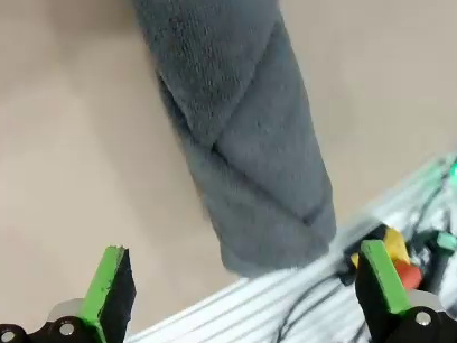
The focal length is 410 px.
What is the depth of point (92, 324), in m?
0.10
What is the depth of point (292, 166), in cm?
22.1
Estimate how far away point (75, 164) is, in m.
0.24
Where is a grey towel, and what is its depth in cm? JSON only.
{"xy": [230, 90], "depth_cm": 19.8}
